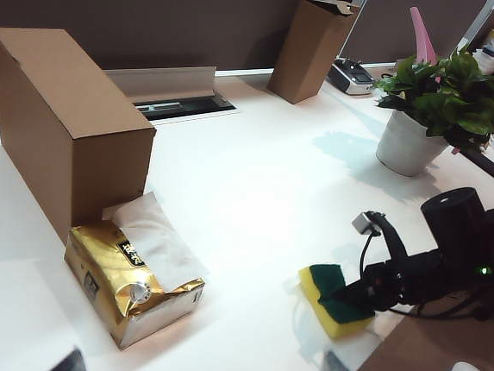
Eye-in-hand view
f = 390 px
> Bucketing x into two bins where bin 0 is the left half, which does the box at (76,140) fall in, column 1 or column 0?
column 0
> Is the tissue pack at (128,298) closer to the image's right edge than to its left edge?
no
